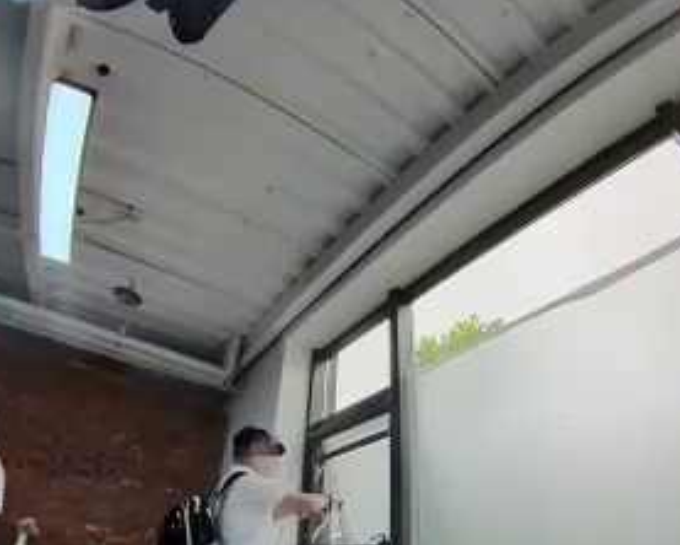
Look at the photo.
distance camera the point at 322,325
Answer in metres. 2.506m from the camera.
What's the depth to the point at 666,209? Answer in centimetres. 113.7cm from the camera.
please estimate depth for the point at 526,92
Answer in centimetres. 141.9cm or so.
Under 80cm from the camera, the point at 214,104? No
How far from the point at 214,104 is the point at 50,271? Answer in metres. About 1.852m.
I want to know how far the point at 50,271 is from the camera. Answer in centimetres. 247.4cm from the camera.
